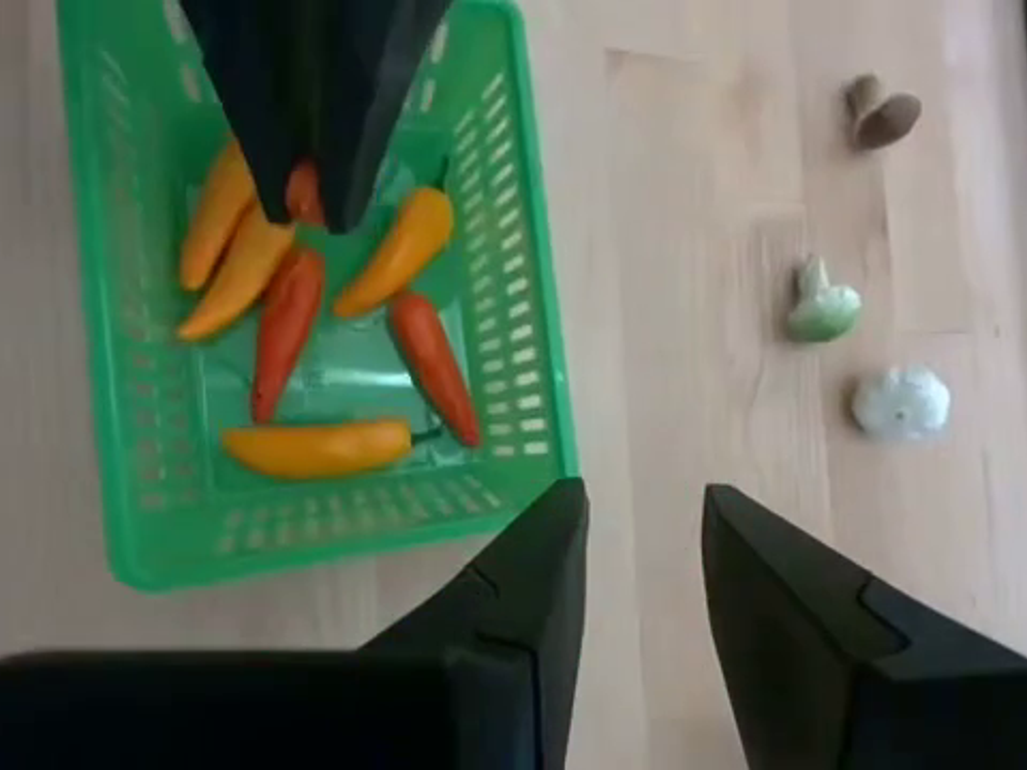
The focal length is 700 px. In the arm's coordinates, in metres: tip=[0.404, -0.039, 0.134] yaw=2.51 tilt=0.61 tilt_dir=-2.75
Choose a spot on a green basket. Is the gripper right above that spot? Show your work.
Green basket: pixel (208, 522)
Where the gripper would land: (502, 502)
Error right in the picture ~ -0.079 m
Error up in the picture ~ -0.006 m
Picture right, in the arm's axes = (cos(yaw), sin(yaw)) = (cos(2.51), sin(2.51)) = (-0.807, 0.590)
Picture up, in the arm's axes = (-sin(yaw), cos(yaw)) = (-0.590, -0.807)
Move = error right * picture right + error up * picture up = -0.079 * (-0.807, 0.590) + (-0.006) * (-0.590, -0.807) = (0.067, -0.042) m
Target = tip + move = (0.404, -0.039) + (0.067, -0.042) = (0.471, -0.081) m
Length of the move = sqrt(0.067**2 + (-0.042)**2) = 0.079 m
Lined up (within 0.02 m)? 0.079 >= 0.02, so no
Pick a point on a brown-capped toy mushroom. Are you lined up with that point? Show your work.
Brown-capped toy mushroom: pixel (884, 110)
Where the gripper would land: (502, 502)
Error right in the picture ~ 0.168 m
Error up in the picture ~ 0.168 m
Picture right, in the arm's axes = (cos(yaw), sin(yaw)) = (cos(2.51), sin(2.51)) = (-0.807, 0.590)
Picture up, in the arm's axes = (-sin(yaw), cos(yaw)) = (-0.590, -0.807)
Move = error right * picture right + error up * picture up = 0.168 * (-0.807, 0.590) + 0.168 * (-0.590, -0.807) = (-0.235, -0.036) m
Target = tip + move = (0.404, -0.039) + (-0.235, -0.036) = (0.169, -0.075) m
Length of the move = sqrt((-0.235)**2 + (-0.036)**2) = 0.238 m
Lined up (within 0.02 m)? 0.238 >= 0.02, so no
